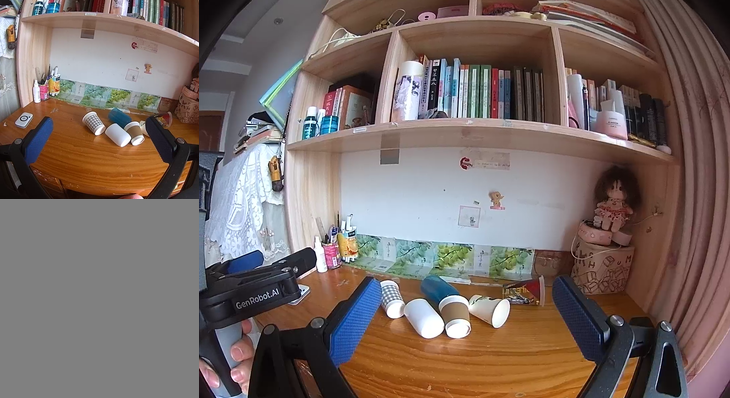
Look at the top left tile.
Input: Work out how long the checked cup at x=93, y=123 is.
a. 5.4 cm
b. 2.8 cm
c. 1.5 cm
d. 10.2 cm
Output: d
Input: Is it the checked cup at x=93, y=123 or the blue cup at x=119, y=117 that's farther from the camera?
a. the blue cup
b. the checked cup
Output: a
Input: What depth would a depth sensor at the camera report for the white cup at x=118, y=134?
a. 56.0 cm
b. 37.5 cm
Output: b
